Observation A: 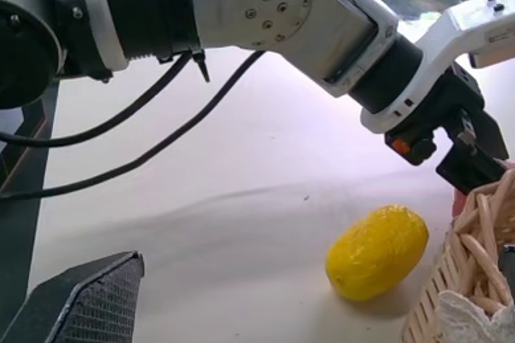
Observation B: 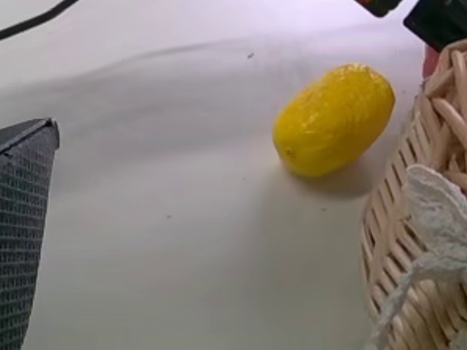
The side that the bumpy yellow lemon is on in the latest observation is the right.
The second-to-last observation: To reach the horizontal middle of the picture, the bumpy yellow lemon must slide left.
